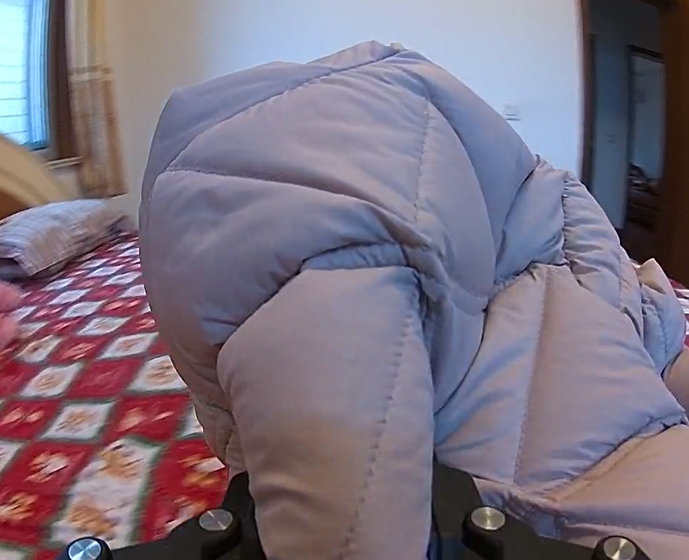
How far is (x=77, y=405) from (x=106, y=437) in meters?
0.094

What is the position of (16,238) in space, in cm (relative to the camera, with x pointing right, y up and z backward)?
(-85.3, 12.8, -92.9)

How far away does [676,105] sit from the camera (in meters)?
2.090

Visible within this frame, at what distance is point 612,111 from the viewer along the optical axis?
355.1 centimetres

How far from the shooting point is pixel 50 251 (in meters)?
0.997

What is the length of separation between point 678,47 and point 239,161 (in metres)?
3.153

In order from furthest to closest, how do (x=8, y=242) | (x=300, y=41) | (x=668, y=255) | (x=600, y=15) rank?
(x=600, y=15) → (x=668, y=255) → (x=300, y=41) → (x=8, y=242)

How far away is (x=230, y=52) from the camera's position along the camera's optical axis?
1.980 meters

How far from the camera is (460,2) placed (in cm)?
193.4

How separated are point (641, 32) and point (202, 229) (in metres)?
5.035

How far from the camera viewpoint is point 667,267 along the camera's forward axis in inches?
94.24

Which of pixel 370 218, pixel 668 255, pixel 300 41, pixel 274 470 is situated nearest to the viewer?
pixel 274 470

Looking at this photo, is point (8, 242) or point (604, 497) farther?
point (8, 242)

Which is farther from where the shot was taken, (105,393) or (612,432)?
(105,393)

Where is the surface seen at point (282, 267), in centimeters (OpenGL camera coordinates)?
(-1.3, 0.3, -9.5)

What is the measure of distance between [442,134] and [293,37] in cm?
221.1

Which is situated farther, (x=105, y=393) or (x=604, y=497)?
(x=105, y=393)

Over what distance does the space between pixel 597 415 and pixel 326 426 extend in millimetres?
87

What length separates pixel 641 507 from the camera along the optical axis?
88mm

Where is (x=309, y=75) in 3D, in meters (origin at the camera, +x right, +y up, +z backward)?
(-0.011, 0.064, -0.128)

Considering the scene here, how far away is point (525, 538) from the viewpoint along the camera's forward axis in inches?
2.64

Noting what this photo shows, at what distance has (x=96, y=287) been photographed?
90.4 centimetres

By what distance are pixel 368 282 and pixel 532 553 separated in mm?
64
